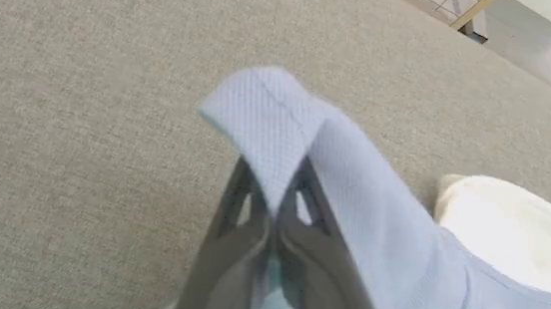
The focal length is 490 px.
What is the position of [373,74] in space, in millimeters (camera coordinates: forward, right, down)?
(317, 64, -53)

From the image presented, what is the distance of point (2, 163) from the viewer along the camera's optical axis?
0.192 meters

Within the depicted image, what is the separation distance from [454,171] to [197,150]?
169 mm

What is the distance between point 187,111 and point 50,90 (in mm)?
63

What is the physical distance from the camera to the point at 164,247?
0.207 m

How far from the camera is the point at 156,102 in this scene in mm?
233

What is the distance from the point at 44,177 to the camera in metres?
0.197

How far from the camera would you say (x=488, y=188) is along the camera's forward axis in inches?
11.29

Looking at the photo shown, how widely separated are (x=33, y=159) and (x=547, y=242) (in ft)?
0.936

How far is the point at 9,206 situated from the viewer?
187 millimetres

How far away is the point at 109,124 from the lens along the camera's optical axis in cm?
21.8

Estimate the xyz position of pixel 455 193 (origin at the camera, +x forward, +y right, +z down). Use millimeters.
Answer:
(275, 100, 21)

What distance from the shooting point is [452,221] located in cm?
26.5

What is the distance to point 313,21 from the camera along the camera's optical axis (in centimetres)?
31.5

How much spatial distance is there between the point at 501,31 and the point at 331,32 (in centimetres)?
100.7

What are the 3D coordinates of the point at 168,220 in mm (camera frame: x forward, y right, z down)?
(212, -47, 28)
